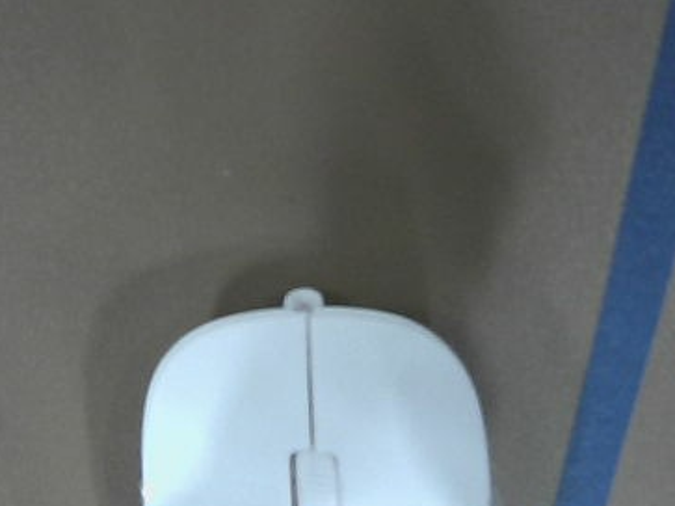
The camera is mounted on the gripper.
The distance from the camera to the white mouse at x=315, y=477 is 139 mm.
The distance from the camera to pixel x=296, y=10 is 118 mm.
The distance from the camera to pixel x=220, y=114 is 126 mm.
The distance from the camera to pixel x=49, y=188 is 133 mm.
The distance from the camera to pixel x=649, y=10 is 119 mm.
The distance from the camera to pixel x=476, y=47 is 122 mm.
